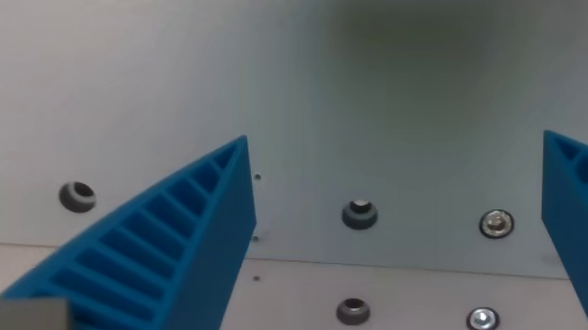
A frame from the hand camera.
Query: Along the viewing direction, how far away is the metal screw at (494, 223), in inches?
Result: approximately 15.0 inches
